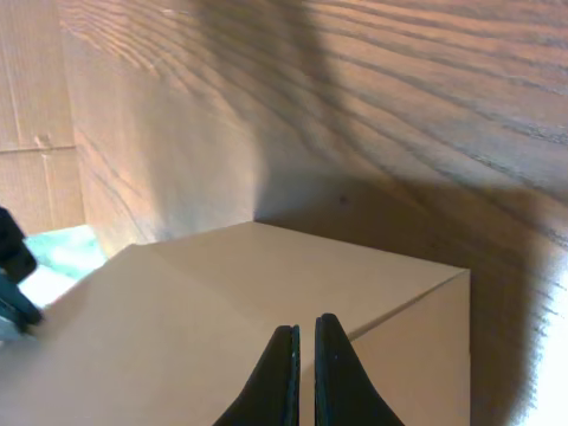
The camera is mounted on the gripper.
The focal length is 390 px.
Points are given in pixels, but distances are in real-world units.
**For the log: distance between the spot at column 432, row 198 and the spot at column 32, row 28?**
around 87.6 cm

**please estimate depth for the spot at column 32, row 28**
around 75.9 cm

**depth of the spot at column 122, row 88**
around 53.2 cm

